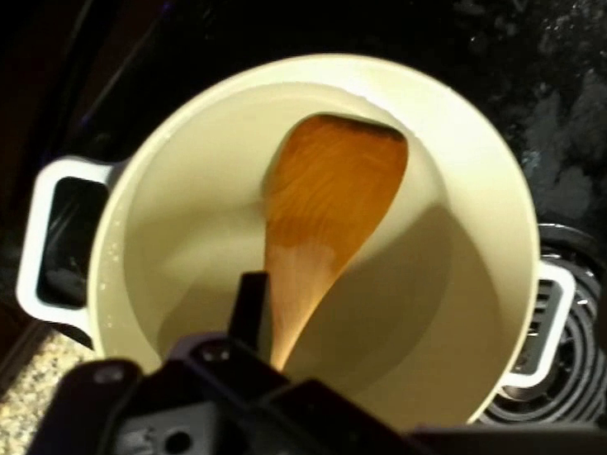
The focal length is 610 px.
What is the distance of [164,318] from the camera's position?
15.14 inches

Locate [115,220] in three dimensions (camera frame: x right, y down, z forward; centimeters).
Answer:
(-9.5, -0.4, 31.0)

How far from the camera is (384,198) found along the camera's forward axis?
37.3 cm

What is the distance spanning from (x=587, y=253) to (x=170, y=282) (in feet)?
1.042

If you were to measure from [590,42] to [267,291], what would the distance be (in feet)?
1.263

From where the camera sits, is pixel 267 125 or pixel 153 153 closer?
pixel 153 153

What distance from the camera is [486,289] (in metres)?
0.383

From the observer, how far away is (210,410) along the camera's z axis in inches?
4.36

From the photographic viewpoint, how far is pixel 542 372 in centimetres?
36.8

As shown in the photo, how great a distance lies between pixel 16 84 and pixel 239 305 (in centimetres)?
117.0

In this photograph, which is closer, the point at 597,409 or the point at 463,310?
the point at 463,310

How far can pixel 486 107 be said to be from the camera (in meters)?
0.428

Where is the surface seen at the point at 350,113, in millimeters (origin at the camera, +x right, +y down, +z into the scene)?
(30, -71, 380)

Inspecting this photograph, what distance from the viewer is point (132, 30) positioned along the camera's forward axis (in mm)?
411

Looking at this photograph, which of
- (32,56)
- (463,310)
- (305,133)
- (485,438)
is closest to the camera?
(485,438)

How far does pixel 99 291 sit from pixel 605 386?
1.416 feet

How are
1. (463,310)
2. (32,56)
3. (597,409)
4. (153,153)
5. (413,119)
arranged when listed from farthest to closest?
(32,56) > (597,409) > (463,310) > (413,119) > (153,153)

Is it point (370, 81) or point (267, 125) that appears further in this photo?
point (267, 125)

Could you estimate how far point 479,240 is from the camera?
1.231 feet

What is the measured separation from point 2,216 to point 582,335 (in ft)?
3.524

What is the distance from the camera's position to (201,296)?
401 millimetres

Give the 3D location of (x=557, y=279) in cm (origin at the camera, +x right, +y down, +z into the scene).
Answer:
(15.8, 3.2, 37.0)

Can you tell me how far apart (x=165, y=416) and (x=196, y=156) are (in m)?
0.263
